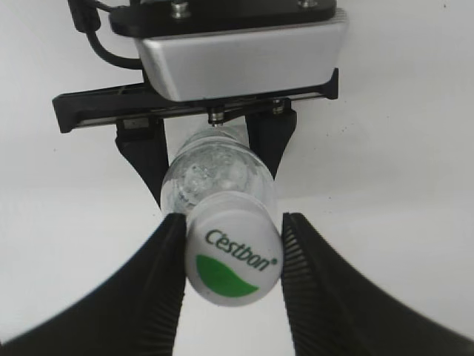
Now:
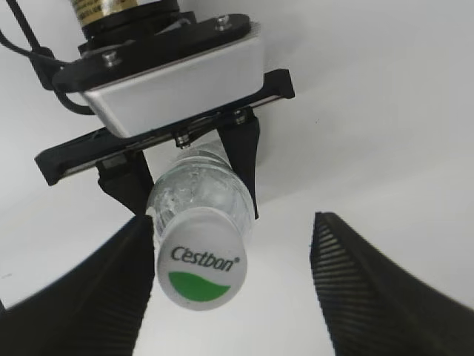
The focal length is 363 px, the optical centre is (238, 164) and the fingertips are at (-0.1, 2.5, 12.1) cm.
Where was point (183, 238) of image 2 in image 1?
[222, 223]
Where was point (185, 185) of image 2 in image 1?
[213, 164]
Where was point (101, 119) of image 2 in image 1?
[148, 74]
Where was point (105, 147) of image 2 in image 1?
[131, 106]
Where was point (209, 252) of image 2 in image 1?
[246, 245]
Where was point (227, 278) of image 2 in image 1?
[258, 278]
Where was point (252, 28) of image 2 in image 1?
[336, 13]
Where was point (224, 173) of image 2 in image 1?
[255, 160]
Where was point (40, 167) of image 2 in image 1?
[56, 111]
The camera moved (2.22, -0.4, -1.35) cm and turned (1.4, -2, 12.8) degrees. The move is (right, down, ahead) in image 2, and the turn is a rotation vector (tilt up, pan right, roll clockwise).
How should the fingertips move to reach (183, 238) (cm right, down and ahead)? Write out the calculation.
Same point in image 1: (222, 223)
Lens distortion: small
Corrected for the turn = (222, 223) rotated by (-1.4, 2, -12.8) degrees = (249, 233)
Parallax in x = 249 - 183 = 66 px
Pixels from centre = 249 - 238 = 11 px
Depth = (focal length * move right - pixels from centre * move ahead) / parallax = (363 * 2.22 - 11 * (-1.35)) / 66 = (805.86 - (-14.85)) / 66 = 820.71 / 66 = 12.4 cm
Right of the camera = (x - centre x) * depth / focal length = (183 - 238) * 12.4 / 363 = -1.9 cm
Down from the camera = (y - centre y) * depth / focal length = (238 - 164) * 12.4 / 363 = 2.5 cm
Offset = (right, down, depth) - fingertips = (-1.9, 2.5, 12.4) - (-0.1, 2.5, 12.1) = (-1.8, 0.0, 0.3) cm
Between the fingers? yes
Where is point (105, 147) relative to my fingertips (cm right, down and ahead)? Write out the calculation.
Same point in image 1: (131, 106)
Lens distortion: small
Corrected for the turn = (131, 106) rotated by (-1.4, 2, -12.8) degrees = (136, 139)
Parallax in x = 136 - 105 = 31 px
Pixels from centre = 136 - 238 = -102 px
Depth = (focal length * move right - pixels from centre * move ahead) / parallax = (363 * 2.22 - (-102) * (-1.35)) / 31 = (805.86 - 137.7) / 31 = 668.16 / 31 = 21.6 cm
Right of the camera = (x - centre x) * depth / focal length = (105 - 238) * 21.6 / 363 = -7.9 cm
Down from the camera = (y - centre y) * depth / focal length = (147 - 164) * 21.6 / 363 = -1.0 cm
Offset = (right, down, depth) - fingertips = (-7.9, -1.0, 21.6) - (-0.1, 2.5, 12.1) = (-7.8, -3.5, 9.5) cm
Between the fingers? no
